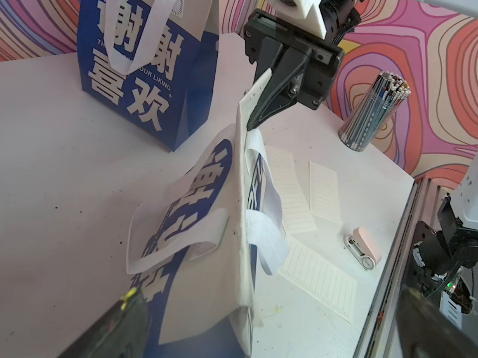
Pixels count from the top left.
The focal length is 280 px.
> fingertips to the small pink stapler, forward component along the approach axis only? Roughly is fine.
About 12 inches
> Does the end effector need a leftward or rightward shift to align with the small pink stapler?
Right
> What's the forward offset of the lined white receipt near [307, 269] from the fingertips along the tool axis? Roughly is fine.
About 10 inches
> Is the lined white receipt near [307, 269] leftward or rightward of the gripper?
Right
